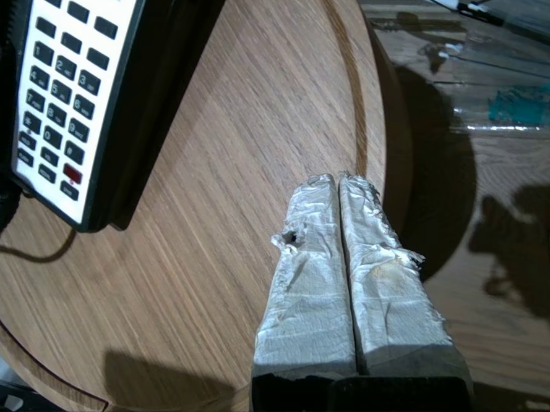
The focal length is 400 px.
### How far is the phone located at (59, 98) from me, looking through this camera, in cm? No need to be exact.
25 cm

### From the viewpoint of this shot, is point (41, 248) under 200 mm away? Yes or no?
no

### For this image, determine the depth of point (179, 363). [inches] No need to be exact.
11 in

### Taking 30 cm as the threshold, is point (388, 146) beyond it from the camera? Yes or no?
no

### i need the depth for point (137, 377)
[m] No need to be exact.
0.30 m

